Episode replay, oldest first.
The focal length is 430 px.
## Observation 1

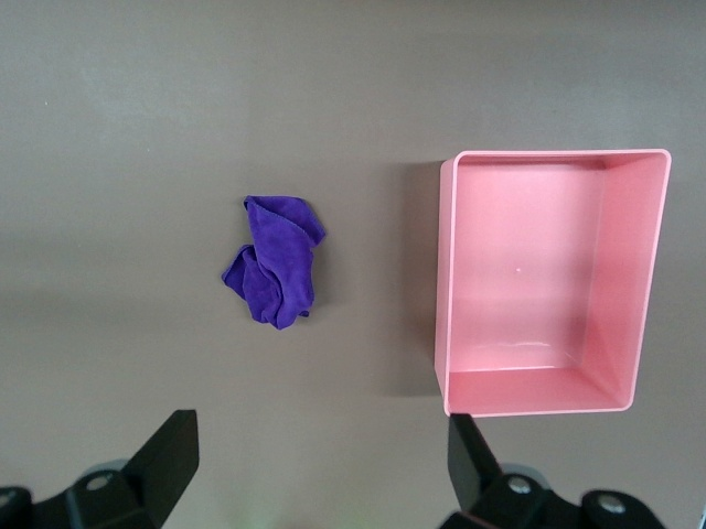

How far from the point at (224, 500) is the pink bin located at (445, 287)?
About 47.8 cm.

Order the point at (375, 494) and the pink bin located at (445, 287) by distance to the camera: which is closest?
The pink bin located at (445, 287).

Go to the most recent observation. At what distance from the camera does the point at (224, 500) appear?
About 65.3 cm.

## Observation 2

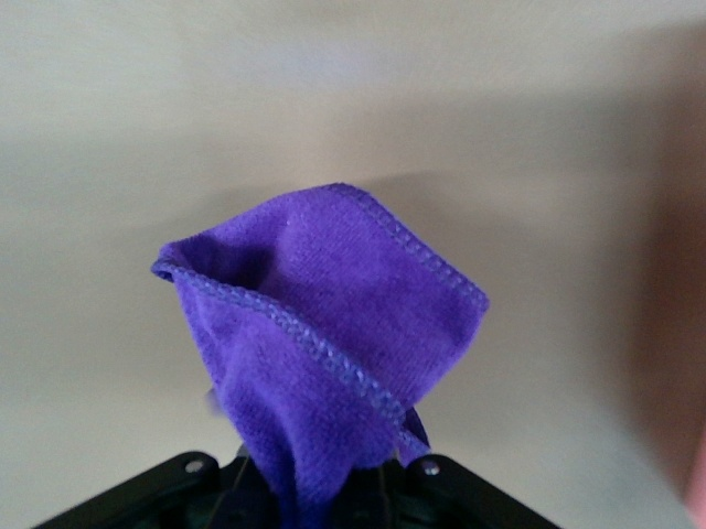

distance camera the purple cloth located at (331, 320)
About 11.9 cm.

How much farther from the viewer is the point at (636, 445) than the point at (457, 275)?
About 12.3 cm.

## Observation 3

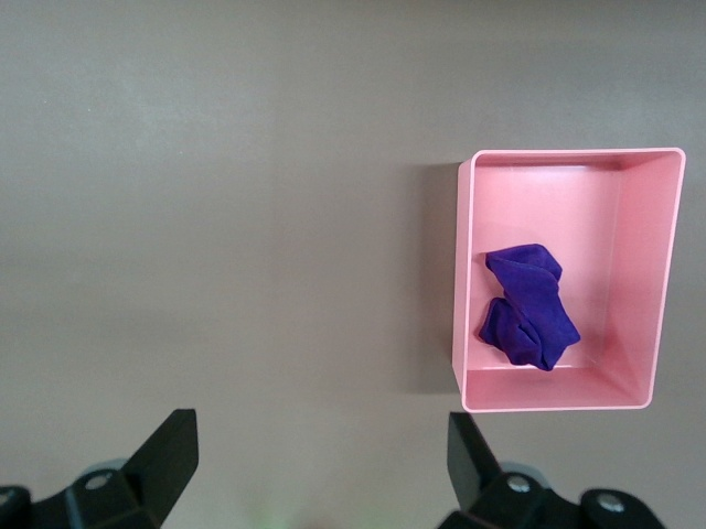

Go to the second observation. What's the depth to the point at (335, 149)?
About 18.5 cm.

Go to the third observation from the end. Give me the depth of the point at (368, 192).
About 55.3 cm.

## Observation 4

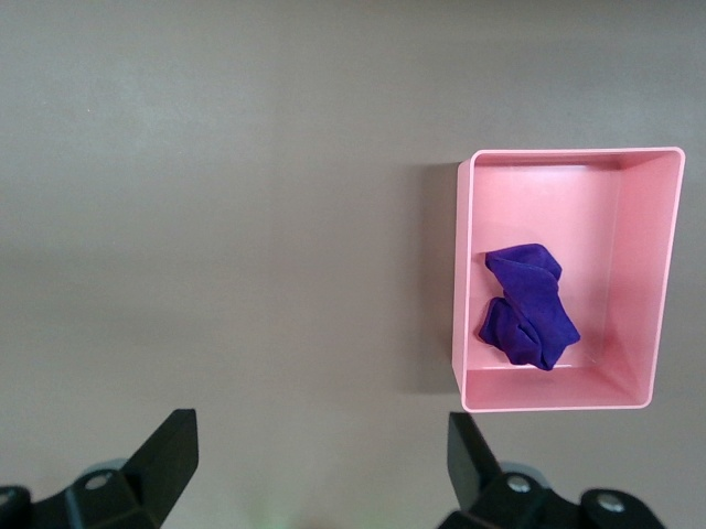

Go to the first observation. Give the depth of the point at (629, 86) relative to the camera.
About 53.4 cm.

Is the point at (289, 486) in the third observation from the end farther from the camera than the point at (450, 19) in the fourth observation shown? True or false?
False.

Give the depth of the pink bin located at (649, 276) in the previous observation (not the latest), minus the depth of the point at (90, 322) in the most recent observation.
-8.9 cm.

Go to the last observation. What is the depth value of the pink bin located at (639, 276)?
About 53.9 cm.

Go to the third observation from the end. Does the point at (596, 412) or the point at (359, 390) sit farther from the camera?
The point at (596, 412).

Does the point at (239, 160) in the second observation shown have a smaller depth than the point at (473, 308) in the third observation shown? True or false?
True.

